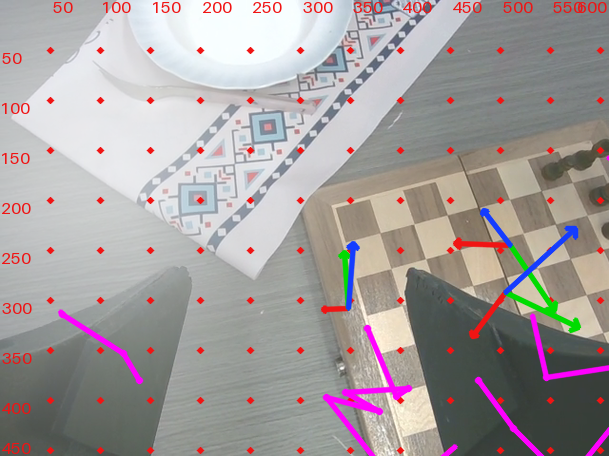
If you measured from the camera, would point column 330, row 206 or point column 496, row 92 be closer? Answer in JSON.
{"answer": "point column 330, row 206"}
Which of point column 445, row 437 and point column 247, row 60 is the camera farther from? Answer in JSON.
{"answer": "point column 247, row 60"}
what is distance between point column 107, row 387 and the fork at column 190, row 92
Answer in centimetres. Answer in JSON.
{"answer_cm": 32}
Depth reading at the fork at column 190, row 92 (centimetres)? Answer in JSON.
{"answer_cm": 35}
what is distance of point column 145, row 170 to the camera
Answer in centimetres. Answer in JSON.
{"answer_cm": 34}
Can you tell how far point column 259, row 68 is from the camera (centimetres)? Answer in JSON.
{"answer_cm": 33}
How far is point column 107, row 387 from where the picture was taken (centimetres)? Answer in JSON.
{"answer_cm": 9}
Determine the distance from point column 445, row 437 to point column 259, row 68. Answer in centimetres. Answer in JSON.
{"answer_cm": 31}
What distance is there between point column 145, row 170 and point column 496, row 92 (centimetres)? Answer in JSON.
{"answer_cm": 35}
